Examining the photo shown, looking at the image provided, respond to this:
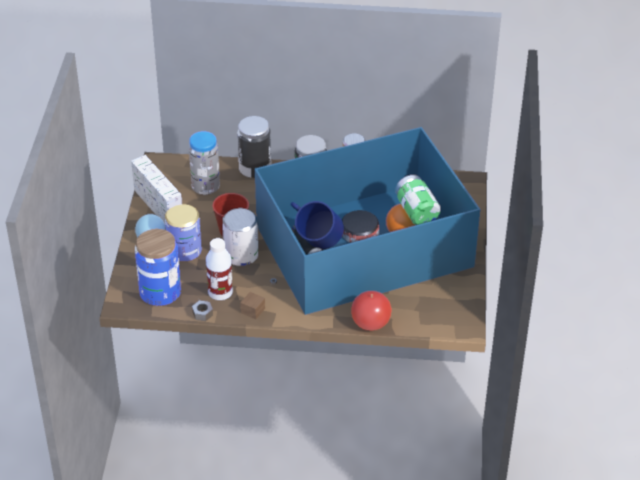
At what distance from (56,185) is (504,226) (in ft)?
6.168

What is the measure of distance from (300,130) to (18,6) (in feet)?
7.345

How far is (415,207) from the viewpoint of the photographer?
10.551ft

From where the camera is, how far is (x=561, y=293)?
454.7cm

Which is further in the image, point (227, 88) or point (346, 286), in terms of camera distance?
point (227, 88)

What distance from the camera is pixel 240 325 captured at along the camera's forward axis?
3144 mm

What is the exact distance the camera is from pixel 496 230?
4.753m

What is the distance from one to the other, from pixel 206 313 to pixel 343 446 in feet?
3.593

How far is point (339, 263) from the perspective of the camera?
3104 mm

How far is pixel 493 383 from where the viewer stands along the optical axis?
12.380 ft

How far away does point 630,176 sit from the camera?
16.239 ft

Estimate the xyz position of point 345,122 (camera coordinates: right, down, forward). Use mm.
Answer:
(64, -297, 3771)

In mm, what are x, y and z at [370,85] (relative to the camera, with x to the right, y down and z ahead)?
(125, -382, 3685)

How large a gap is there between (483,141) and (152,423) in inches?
48.39

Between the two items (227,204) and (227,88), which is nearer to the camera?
(227,204)

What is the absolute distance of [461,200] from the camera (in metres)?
3.239

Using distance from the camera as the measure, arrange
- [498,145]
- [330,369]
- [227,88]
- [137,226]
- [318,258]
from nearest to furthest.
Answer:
1. [318,258]
2. [137,226]
3. [227,88]
4. [330,369]
5. [498,145]
